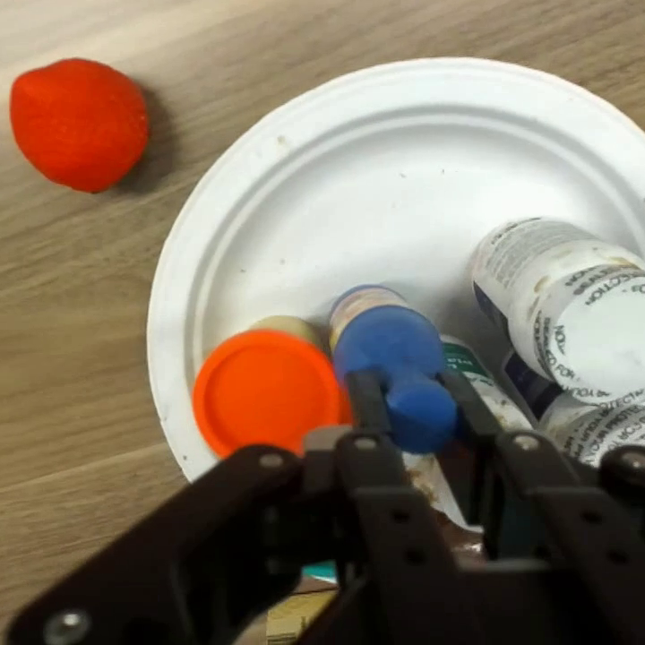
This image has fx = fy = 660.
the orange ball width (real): 4 cm
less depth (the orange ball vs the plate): The orange ball
